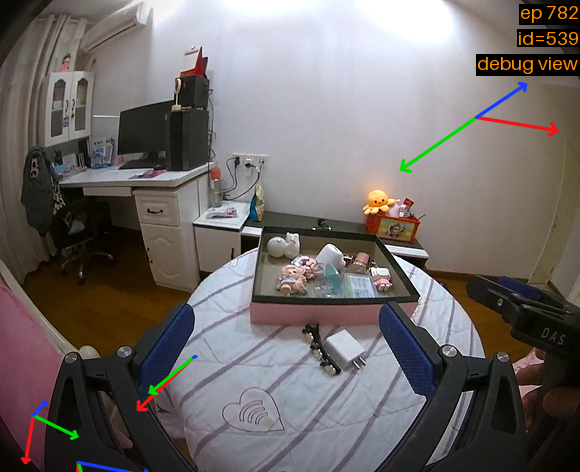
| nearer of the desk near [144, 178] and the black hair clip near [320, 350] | the black hair clip |
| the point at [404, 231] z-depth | 130.7 cm |
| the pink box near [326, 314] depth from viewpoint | 31.8 cm |
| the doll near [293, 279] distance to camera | 37.2 cm |
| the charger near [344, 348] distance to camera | 27.2 cm |
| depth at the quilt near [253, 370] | 24.8 cm |
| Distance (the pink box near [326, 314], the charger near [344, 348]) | 6.2 cm |
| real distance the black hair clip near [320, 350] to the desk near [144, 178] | 120.3 cm |
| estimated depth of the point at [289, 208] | 154.4 cm |
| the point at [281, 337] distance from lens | 30.3 cm |
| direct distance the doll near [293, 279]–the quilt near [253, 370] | 16.8 cm |
